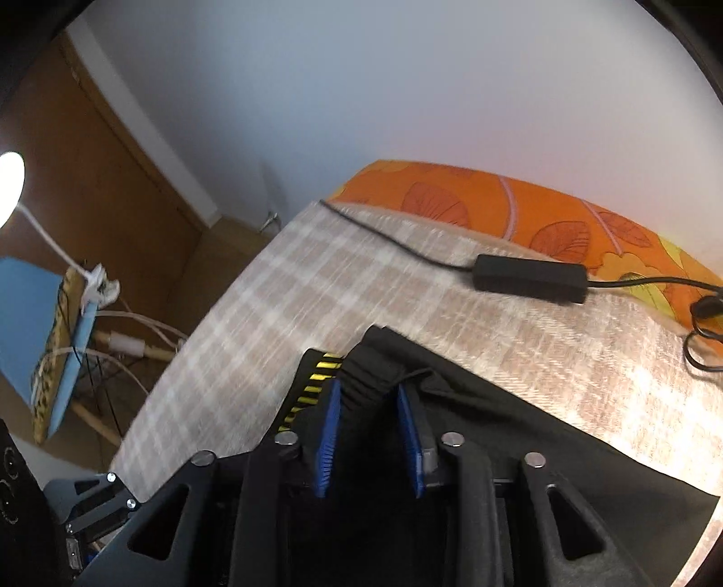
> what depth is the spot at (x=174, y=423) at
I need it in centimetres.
It's 17.2 centimetres away.
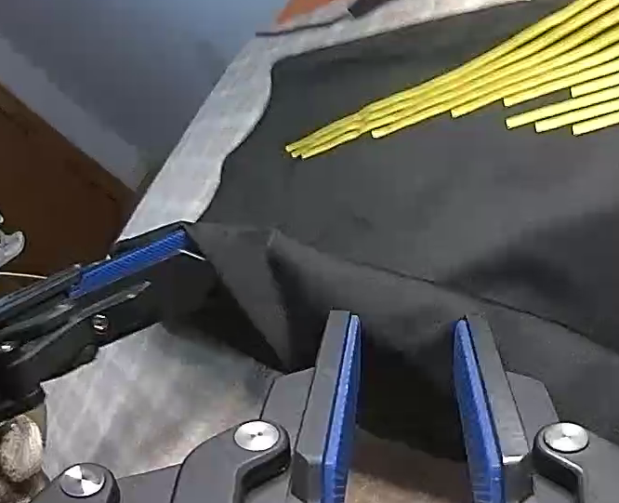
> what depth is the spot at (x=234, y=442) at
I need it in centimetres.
It's 8.4 centimetres away.
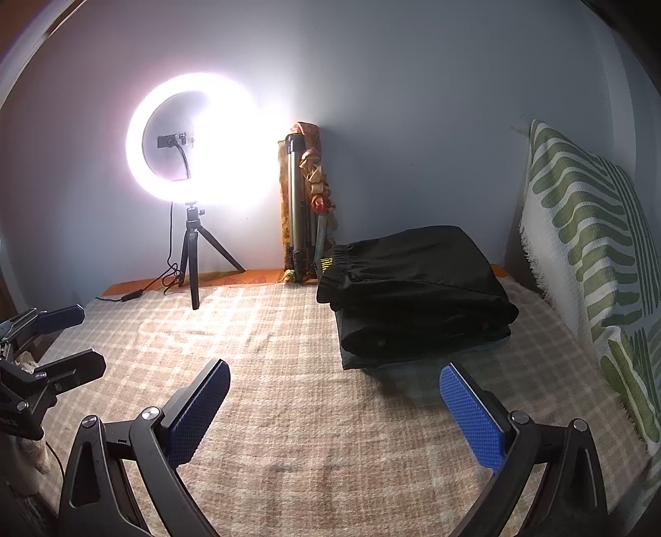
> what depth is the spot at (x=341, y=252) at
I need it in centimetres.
It's 43.3 centimetres away.
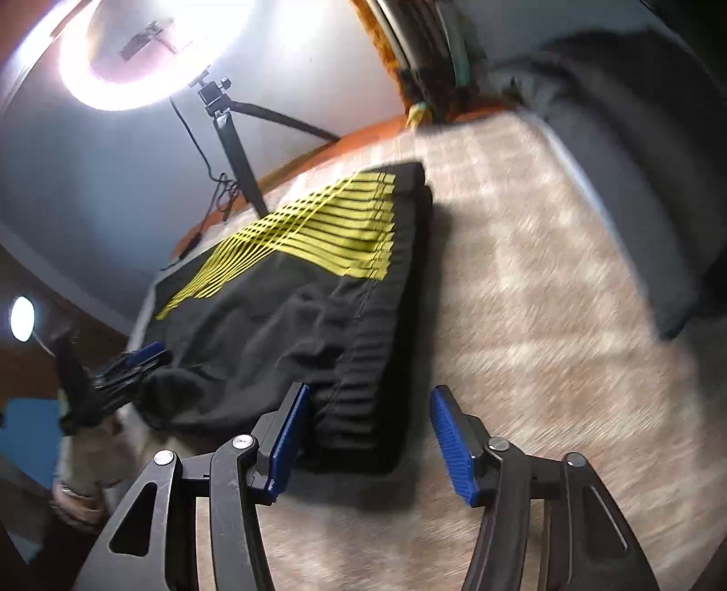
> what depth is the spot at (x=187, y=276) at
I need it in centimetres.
It's 30.6 centimetres away.
